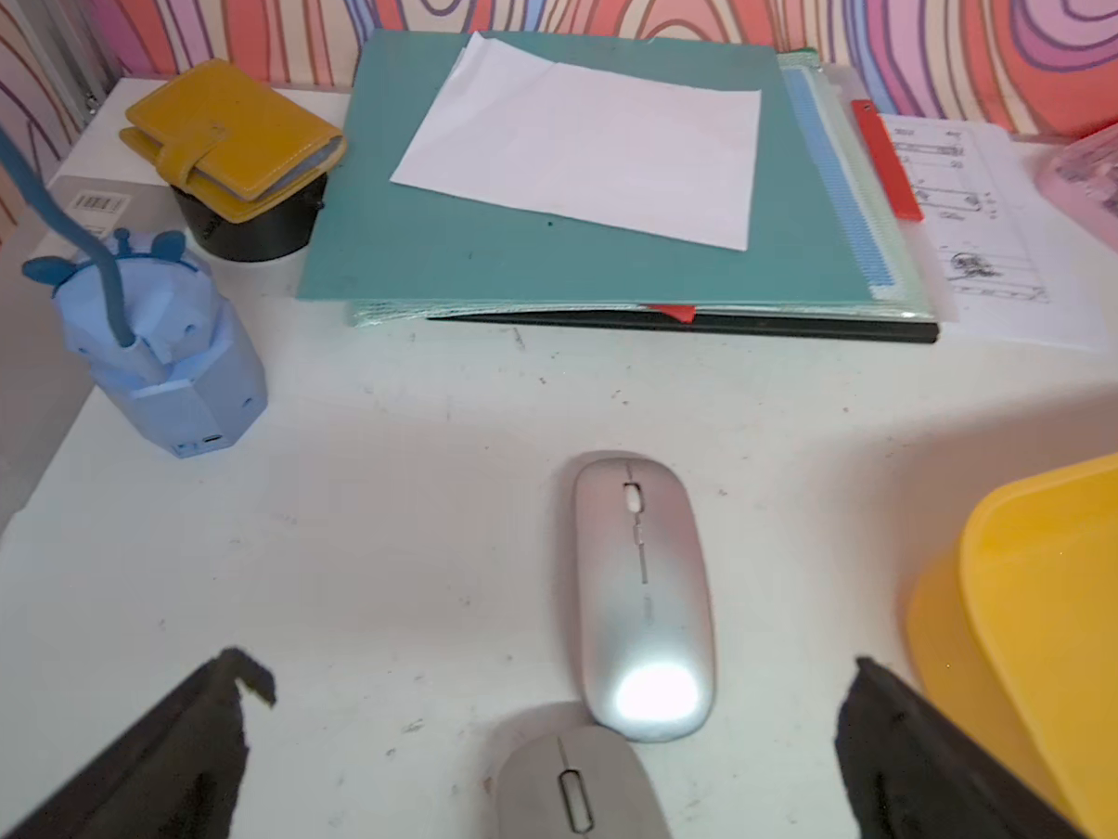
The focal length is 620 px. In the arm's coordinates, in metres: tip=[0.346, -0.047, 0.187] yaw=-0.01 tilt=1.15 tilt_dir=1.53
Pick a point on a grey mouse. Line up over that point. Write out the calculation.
Grey mouse: at (576, 821)
Going straight down, the gripper lands at: (511, 801)
Error right in the picture ≈ 0.021 m
Error up in the picture ≈ -0.006 m
Picture right, in the arm's axes = (cos(yaw), sin(yaw)) = (cos(-0.01), sin(-0.01)) = (1.000, -0.010)
Picture up, in the arm's axes = (-sin(yaw), cos(yaw)) = (0.010, 1.000)
Move = error right × picture right + error up × picture up = 0.021 × (1.000, -0.010) + (-0.006) × (0.010, 1.000) = (0.021, -0.006) m
Target = tip + move = (0.346, -0.047) + (0.021, -0.006) = (0.367, -0.053) m
Length of the move = √(0.021² + (-0.006)²) = 0.022 m
Lined up already (within 0.02 m)? 0.022 ≥ 0.02, so no
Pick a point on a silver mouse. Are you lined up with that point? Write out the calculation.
Silver mouse: at (644, 593)
Going straight down, the gripper lands at: (511, 801)
Error right in the picture ≈ 0.052 m
Error up in the picture ≈ 0.067 m
Picture right, in the arm's axes = (cos(yaw), sin(yaw)) = (cos(-0.01), sin(-0.01)) = (1.000, -0.010)
Picture up, in the arm's axes = (-sin(yaw), cos(yaw)) = (0.010, 1.000)
Move = error right × picture right + error up × picture up = 0.052 × (1.000, -0.010) + 0.067 × (0.010, 1.000) = (0.053, 0.066) m
Target = tip + move = (0.346, -0.047) + (0.053, 0.066) = (0.399, 0.019) m
Length of the move = √(0.053² + 0.066²) = 0.085 m
Lined up (within 0.02 m)? 0.085 ≥ 0.02, so no
